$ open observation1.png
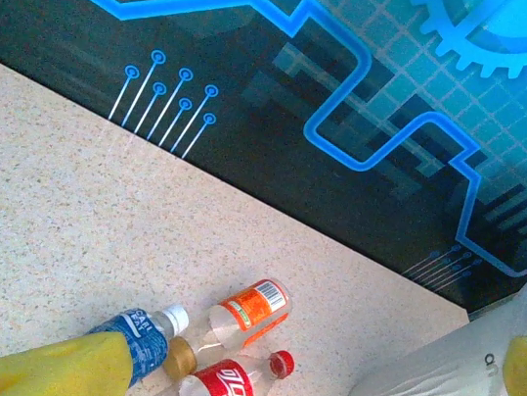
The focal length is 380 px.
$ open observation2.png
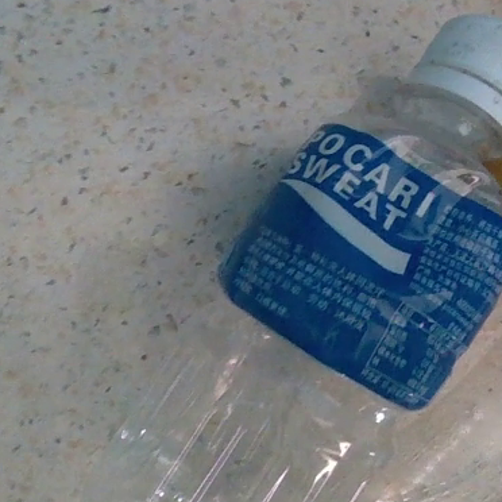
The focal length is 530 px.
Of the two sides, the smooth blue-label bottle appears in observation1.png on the left.
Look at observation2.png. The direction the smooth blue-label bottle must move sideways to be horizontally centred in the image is left.
